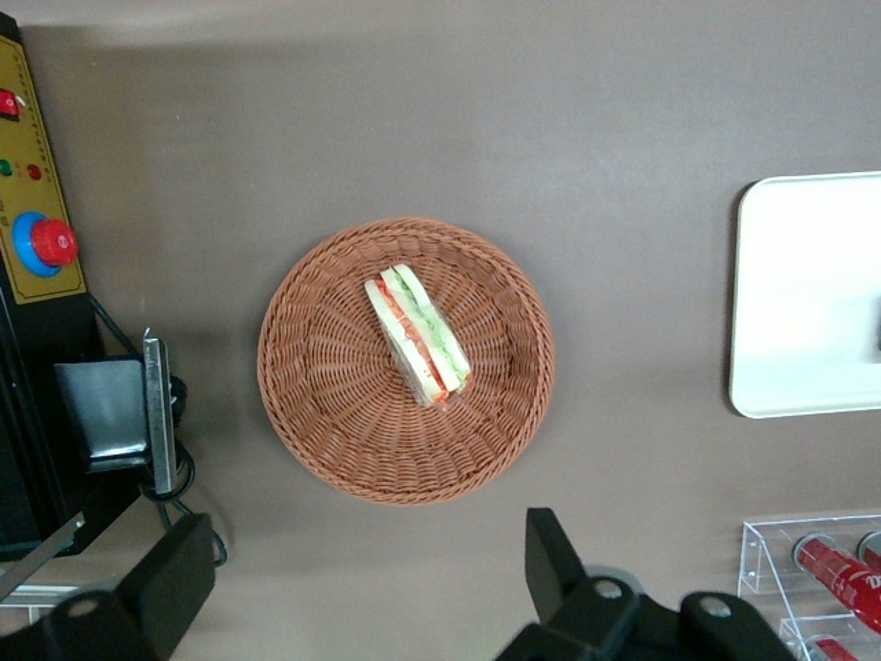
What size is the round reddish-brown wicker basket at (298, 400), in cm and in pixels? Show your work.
True size ≈ 29.1 cm
Edges: (258, 361), (554, 361)
Apparent size = 554 - 258 = 296 px
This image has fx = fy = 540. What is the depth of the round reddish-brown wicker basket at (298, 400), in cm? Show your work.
Distance = focal length × true size / apparent size = 540 × 29.1 / 296 = 53.1 cm
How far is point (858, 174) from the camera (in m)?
0.562
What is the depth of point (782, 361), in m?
0.599
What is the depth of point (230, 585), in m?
0.628
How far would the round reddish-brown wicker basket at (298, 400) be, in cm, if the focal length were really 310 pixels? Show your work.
Distance = focal length × true size / apparent size = 310 × 29.1 / 296 = 30.5 cm
